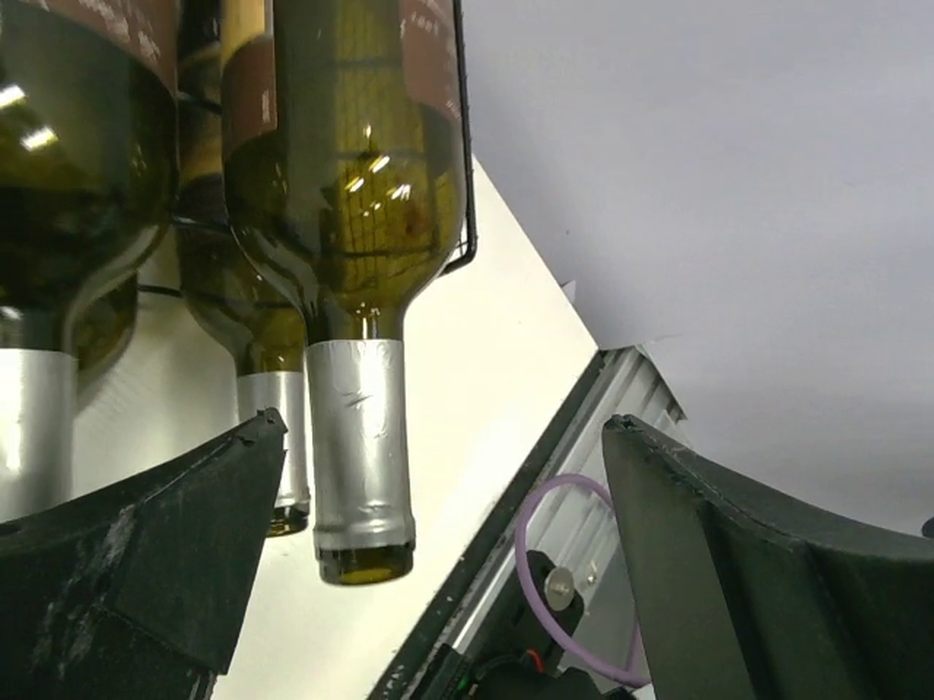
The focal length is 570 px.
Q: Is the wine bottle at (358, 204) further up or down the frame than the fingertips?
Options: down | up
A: up
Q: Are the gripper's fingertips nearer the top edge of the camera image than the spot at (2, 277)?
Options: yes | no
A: no
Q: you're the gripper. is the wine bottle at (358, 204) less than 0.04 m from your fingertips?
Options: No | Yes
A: No
